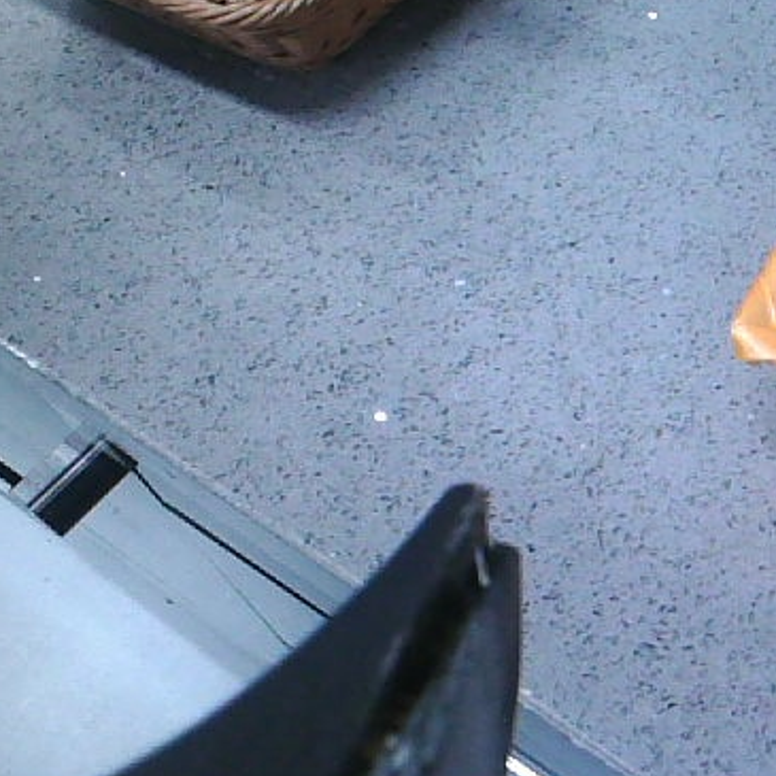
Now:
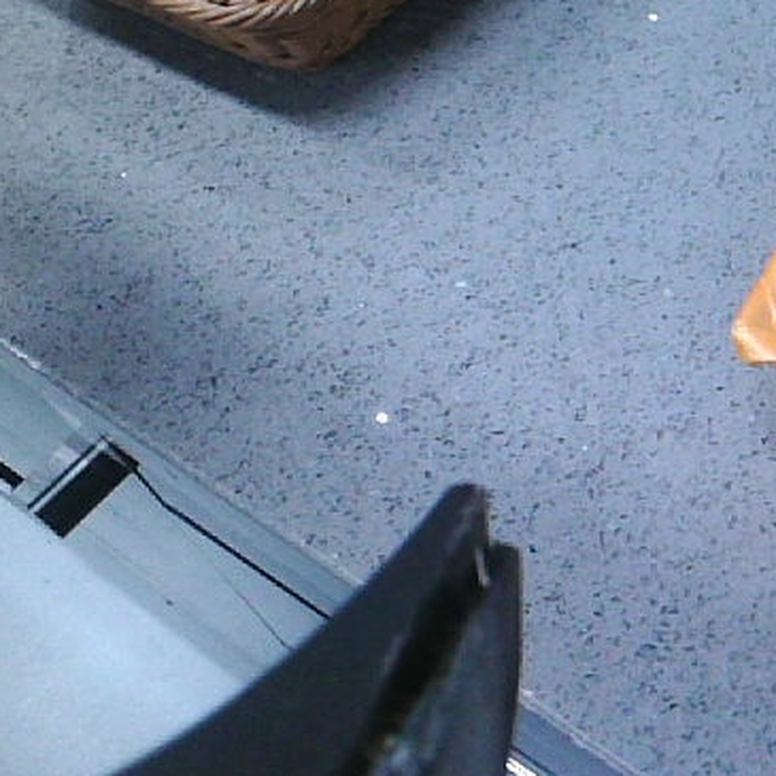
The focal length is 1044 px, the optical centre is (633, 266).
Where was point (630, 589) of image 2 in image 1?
[628, 589]
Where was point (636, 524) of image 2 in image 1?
[635, 522]
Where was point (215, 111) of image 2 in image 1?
[214, 110]
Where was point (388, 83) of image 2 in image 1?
[386, 82]
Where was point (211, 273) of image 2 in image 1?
[209, 272]
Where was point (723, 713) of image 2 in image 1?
[722, 712]
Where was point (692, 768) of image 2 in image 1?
[690, 767]
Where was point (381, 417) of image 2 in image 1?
[379, 416]
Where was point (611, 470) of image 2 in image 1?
[609, 469]
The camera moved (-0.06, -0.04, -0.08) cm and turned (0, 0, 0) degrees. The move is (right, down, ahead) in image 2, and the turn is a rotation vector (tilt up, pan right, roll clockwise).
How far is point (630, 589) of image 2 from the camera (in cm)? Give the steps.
In image 1: (628, 589)
Lens distortion: small
Without the rotation = (628, 589) rotated by (0, 0, 0) degrees = (628, 589)
Disparity in x = 628 − 630 = -2 px, too small to triangulate
Depth by eye ≈ 32.3 cm
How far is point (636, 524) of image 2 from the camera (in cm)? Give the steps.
In image 1: (635, 522)
Lens distortion: small
Without the rotation = (635, 522) rotated by (0, 0, 0) degrees = (635, 522)
Disparity in y = 522 − 524 = -2 px, too small to triangulate
Depth by eye ≈ 33.7 cm
